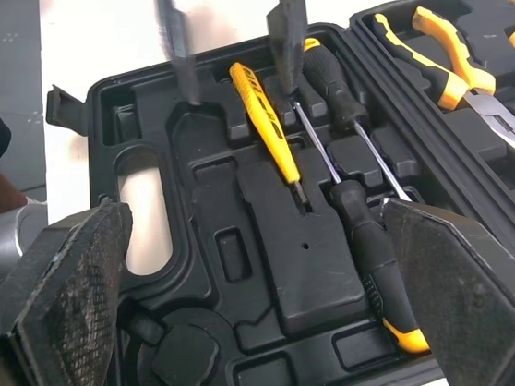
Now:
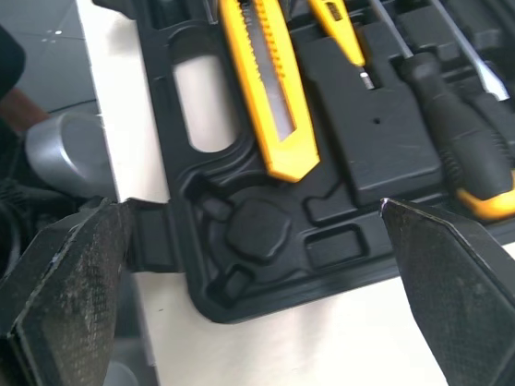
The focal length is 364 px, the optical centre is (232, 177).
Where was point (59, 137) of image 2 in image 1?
[15, 230]
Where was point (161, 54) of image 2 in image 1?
[107, 171]
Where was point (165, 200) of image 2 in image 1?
hidden
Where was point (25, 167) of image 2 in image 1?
out of view
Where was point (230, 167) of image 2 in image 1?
[162, 290]
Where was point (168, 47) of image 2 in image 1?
[115, 164]
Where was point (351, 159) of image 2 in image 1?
[280, 284]
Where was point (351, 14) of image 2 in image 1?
[288, 137]
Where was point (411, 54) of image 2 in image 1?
[339, 180]
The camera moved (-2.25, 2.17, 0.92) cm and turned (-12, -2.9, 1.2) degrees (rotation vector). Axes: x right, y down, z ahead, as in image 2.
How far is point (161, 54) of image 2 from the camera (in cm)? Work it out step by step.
Match in image 1: (107, 171)
Lens distortion: small
With the camera's turn undone = (107, 171) rotated by (12, 2.9, -1.2) degrees = (124, 97)
Shift in y = 97 − 54 = 43 px
Pixels from centre = 97 − 177 = -80 px
Depth = (focal length × move down − pixels from centre × move ahead) / shift = (364 × 2.17 − (-80) × 0.92) / 43 = (789.88 − (-73.6)) / 43 = 863.48 / 43 = 20.1 cm
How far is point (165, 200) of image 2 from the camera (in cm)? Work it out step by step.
Match in image 1: hidden, so can't triangulate
Depth by eye ≈ 18.8 cm
